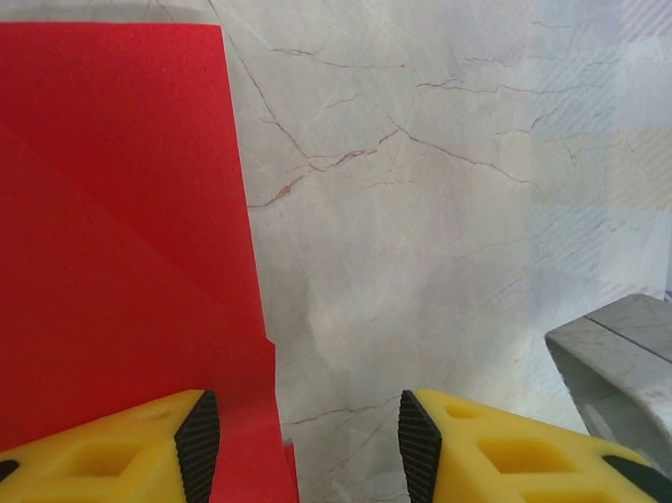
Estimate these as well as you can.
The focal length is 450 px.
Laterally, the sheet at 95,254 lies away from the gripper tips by 4 centimetres left.
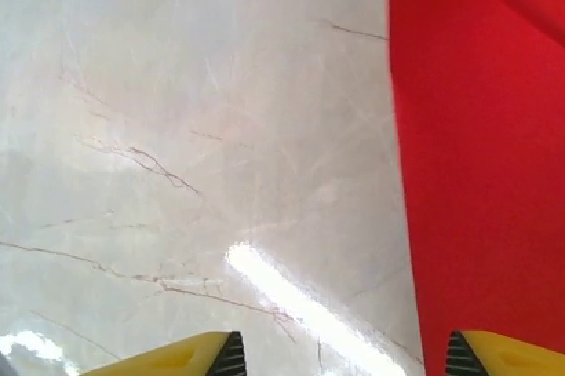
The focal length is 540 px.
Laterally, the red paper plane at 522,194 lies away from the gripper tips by 4 centimetres right.
